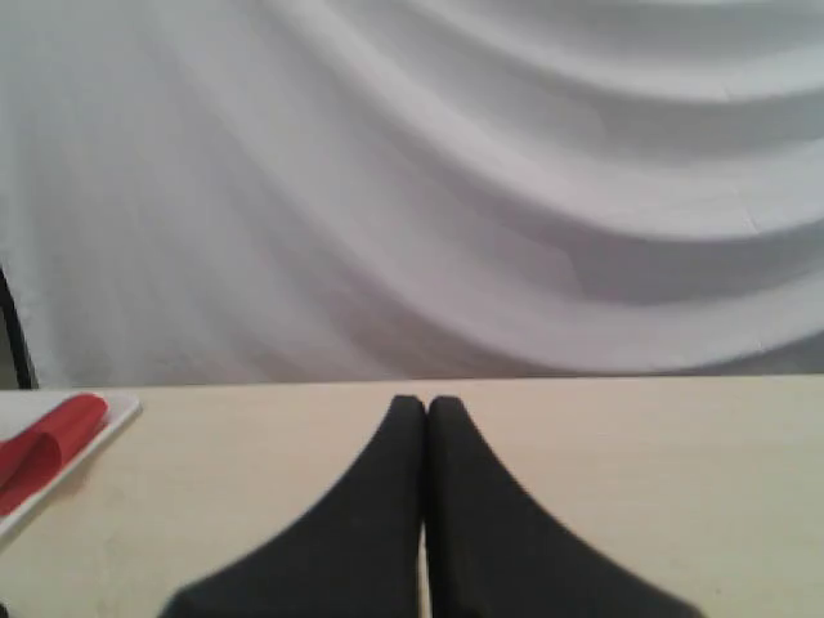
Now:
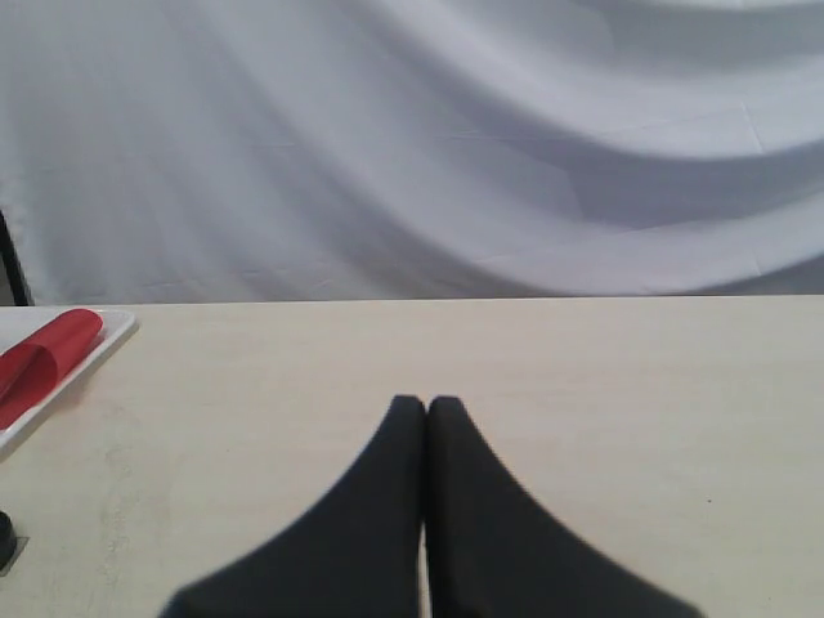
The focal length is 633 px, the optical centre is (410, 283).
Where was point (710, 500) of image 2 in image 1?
[716, 588]
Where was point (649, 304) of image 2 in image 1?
[650, 384]
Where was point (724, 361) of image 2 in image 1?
[726, 442]
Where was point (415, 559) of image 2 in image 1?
on the gripper
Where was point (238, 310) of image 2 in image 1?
[241, 393]
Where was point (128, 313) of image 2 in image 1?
[132, 397]
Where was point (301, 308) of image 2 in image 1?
[304, 390]
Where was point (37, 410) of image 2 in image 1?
[39, 497]
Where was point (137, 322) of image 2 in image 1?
[141, 406]
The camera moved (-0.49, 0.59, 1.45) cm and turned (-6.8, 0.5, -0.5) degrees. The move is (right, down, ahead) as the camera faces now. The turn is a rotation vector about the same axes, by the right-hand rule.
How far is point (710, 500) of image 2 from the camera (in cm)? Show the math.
In image 1: (716, 588)
Lens distortion: small
With the camera's turn undone = (716, 588) rotated by (6.8, -0.5, 0.5) degrees = (693, 501)
Disparity in x = 693 − 710 = -17 px
Pixels from centre = 693 − 410 = 283 px
Depth = (focal length × move right − pixels from centre × move ahead) / disparity = (633 × (-0.49) − 283 × 1.45) / (-17) = (-310.17 − 410.35) / (-17) = -720.52 / (-17) = 42.4 cm
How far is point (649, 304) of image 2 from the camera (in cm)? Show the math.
In image 1: (650, 384)
Lens distortion: small
With the camera's turn undone = (650, 384) rotated by (6.8, -0.5, 0.5) degrees = (640, 310)
Disparity in x = 640 − 649 = -9 px, too small to triangulate
Depth by eye ≈ 71.7 cm
